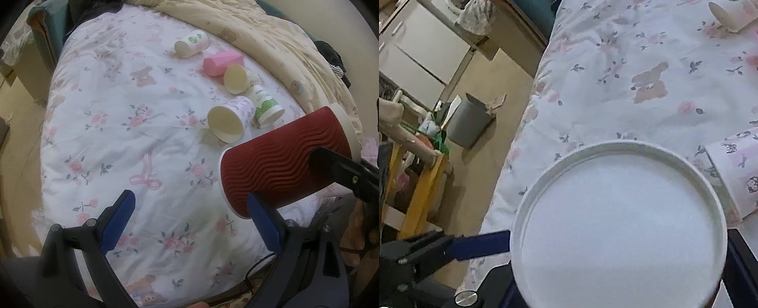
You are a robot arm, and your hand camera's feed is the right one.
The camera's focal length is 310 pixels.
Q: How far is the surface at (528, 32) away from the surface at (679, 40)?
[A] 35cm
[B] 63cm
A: [A] 35cm
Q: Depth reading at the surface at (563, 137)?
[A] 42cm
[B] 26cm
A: [A] 42cm
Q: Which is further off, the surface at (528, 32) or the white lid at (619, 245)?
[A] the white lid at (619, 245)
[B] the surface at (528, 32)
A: [B] the surface at (528, 32)
